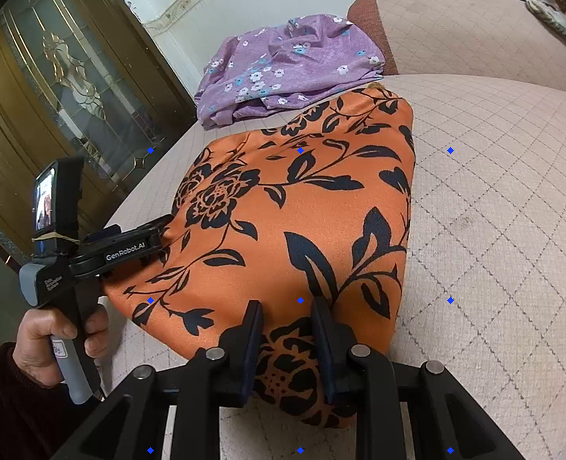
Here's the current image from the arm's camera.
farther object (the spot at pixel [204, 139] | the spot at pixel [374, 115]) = The spot at pixel [204, 139].
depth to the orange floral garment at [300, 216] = 142 mm.
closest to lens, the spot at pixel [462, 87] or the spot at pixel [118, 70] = The spot at pixel [462, 87].
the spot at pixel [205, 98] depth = 539 mm.
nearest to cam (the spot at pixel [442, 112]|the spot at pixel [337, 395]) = The spot at pixel [337, 395].
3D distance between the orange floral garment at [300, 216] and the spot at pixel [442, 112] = 265 mm.
